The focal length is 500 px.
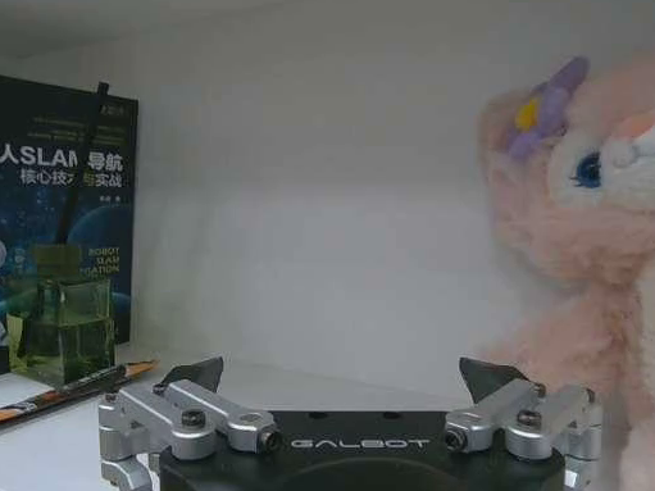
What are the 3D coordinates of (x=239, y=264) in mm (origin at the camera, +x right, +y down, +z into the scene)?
(-82, 18, 466)

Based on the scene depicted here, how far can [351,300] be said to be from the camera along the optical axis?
41.6 cm

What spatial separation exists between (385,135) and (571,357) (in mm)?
209

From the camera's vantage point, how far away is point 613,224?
0.254 meters

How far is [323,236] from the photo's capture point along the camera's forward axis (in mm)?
424

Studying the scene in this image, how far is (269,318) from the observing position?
45.5 centimetres

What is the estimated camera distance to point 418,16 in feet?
1.230

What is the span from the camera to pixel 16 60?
0.581m

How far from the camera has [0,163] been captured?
0.417 m

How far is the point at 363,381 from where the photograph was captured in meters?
0.418

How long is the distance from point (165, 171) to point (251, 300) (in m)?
0.158

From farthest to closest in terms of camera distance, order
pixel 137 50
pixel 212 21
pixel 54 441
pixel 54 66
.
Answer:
pixel 54 66 > pixel 137 50 > pixel 212 21 > pixel 54 441

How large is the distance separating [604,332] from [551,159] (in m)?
0.098

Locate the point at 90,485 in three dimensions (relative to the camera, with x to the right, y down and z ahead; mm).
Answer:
(-126, 128, 263)

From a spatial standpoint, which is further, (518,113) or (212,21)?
(212,21)

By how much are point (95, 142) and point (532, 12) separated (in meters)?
0.388

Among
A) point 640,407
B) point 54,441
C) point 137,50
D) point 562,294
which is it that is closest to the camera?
point 640,407

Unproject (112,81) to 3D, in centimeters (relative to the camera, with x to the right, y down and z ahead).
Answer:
(-22.5, -17.1, 52.3)

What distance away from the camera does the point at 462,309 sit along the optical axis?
376 mm

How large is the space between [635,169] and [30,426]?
38.8 centimetres

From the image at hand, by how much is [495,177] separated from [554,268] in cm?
7.5

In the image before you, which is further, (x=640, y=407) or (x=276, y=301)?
(x=276, y=301)
